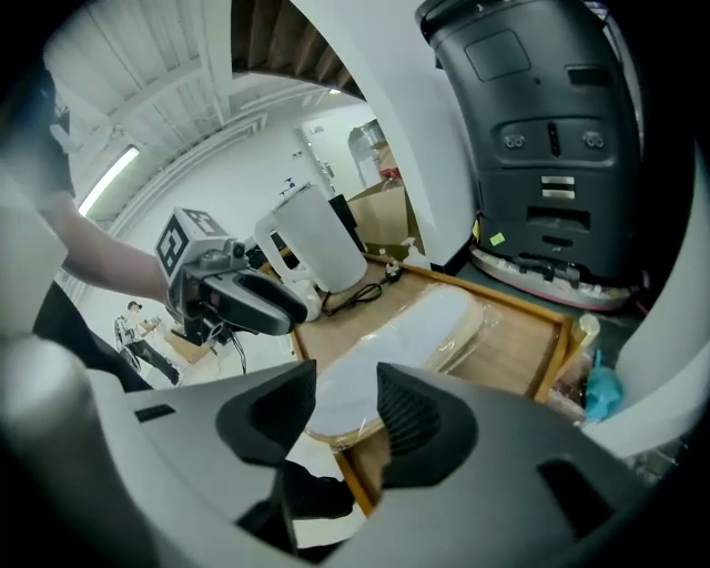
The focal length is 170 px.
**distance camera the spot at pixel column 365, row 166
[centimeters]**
119.4 centimeters

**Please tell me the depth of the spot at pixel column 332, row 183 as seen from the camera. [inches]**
115.2 inches

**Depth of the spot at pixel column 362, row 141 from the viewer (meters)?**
1.432 meters

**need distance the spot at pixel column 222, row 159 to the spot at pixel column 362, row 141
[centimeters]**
242.8 centimeters

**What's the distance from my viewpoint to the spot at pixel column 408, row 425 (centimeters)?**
7.7 centimeters

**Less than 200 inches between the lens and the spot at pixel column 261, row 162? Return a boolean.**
true

